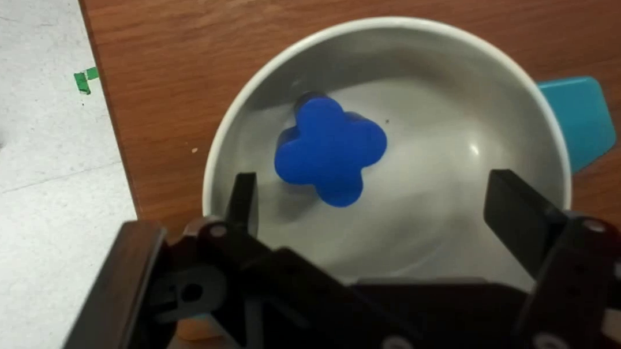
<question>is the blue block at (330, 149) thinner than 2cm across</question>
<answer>no</answer>
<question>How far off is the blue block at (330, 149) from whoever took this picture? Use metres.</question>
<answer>approx. 0.174m</answer>
